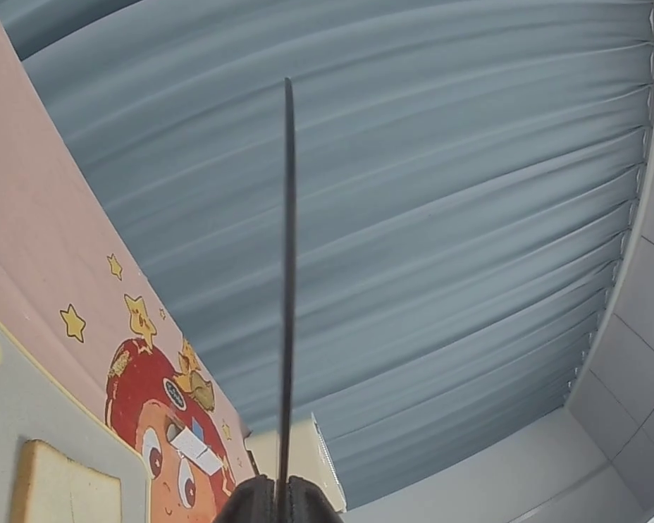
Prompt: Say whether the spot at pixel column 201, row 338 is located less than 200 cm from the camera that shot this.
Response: yes

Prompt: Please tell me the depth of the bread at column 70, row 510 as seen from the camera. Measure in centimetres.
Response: 16.7

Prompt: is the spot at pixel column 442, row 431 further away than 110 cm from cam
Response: yes

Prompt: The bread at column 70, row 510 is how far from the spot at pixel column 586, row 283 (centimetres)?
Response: 249.5

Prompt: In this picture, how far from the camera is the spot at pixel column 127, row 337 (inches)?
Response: 15.6

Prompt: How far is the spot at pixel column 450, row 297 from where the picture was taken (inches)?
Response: 62.8

